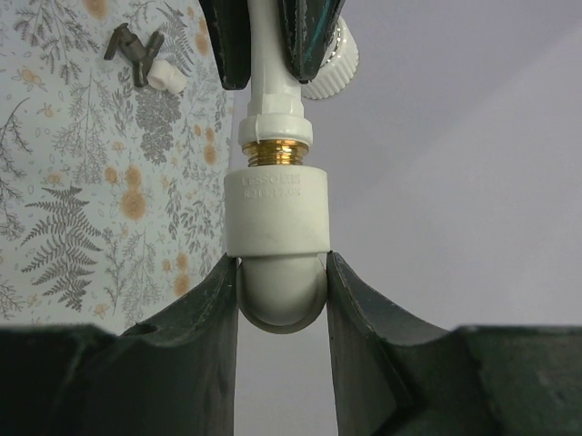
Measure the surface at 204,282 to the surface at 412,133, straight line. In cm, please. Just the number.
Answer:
59.9
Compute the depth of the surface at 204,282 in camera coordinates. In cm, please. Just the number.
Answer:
10.8
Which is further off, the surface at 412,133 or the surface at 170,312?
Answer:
surface at 412,133
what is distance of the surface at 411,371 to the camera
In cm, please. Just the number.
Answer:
5.0
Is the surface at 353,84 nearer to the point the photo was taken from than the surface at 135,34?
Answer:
No
